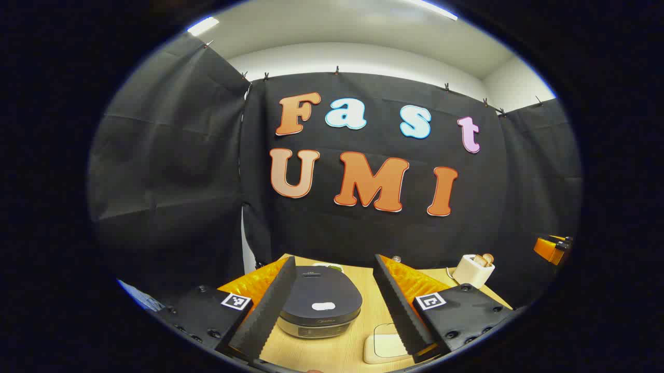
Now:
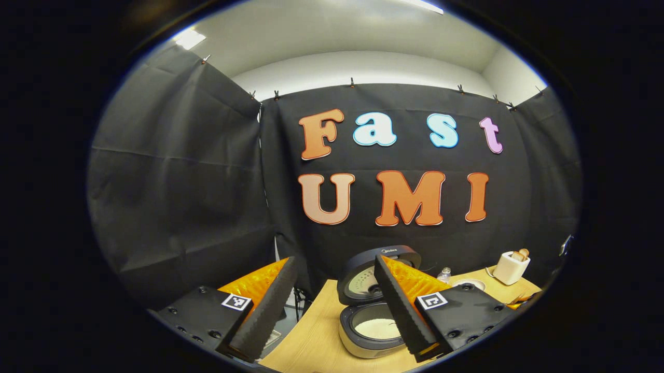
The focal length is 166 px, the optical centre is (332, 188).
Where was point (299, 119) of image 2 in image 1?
[280, 99]
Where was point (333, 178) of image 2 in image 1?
[300, 153]
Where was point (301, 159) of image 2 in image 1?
[275, 135]
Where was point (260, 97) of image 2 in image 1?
[250, 77]
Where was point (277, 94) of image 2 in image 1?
[266, 76]
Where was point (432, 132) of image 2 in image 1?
[404, 122]
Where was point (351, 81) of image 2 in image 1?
[337, 69]
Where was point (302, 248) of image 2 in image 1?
[266, 219]
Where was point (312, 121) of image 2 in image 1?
[291, 101]
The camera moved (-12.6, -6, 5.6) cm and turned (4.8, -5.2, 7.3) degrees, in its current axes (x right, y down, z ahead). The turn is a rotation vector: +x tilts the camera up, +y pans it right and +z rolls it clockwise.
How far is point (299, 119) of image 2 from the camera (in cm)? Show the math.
In image 1: (280, 99)
Lens distortion: too large to triangulate
Estimated depth ≈ 95.7 cm
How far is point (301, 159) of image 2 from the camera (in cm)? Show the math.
In image 1: (275, 135)
Lens distortion: too large to triangulate
Estimated depth ≈ 94.9 cm
